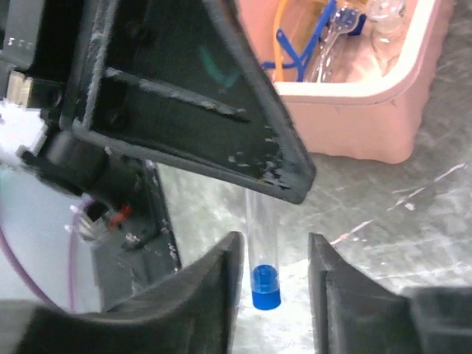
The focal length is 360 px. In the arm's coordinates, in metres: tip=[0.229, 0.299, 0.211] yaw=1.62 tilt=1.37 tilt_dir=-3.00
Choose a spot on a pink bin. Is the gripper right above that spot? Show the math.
Pink bin: at (357, 119)
Going straight down, the gripper lands at: (378, 315)
Error right in the image ≈ 0.021 m (measured parallel to the ground, though from here the point appears left of the landing spot)
Error up in the image ≈ 0.126 m
Image right, in the arm's axes = (cos(yaw), sin(yaw)) = (cos(1.62), sin(1.62)) = (-0.049, 0.999)
Image up, in the arm's axes = (-sin(yaw), cos(yaw)) = (-0.999, -0.049)
Move = error right * image right + error up * image up = 0.021 * (-0.049, 0.999) + 0.126 * (-0.999, -0.049) = (-0.127, 0.015) m
Target = tip + move = (0.229, 0.299) + (-0.127, 0.015) = (0.102, 0.314) m
Distance to move = sqrt((-0.127)^2 + 0.015^2) = 0.128 m
Lined up (within 0.02 m)? 0.128 >= 0.02, so no
